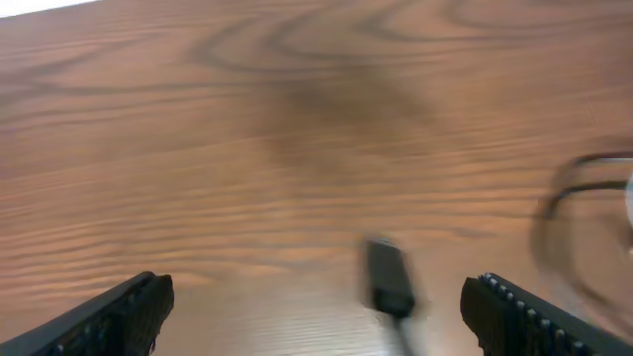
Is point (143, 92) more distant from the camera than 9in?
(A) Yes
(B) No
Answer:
A
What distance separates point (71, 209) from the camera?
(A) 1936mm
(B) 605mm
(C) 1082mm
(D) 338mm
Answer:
D
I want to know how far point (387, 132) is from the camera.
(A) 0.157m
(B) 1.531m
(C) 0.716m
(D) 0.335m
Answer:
D
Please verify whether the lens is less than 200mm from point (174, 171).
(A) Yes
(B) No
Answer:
B
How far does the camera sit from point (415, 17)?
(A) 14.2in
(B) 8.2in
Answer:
A
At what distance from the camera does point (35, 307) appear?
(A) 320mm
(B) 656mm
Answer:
A
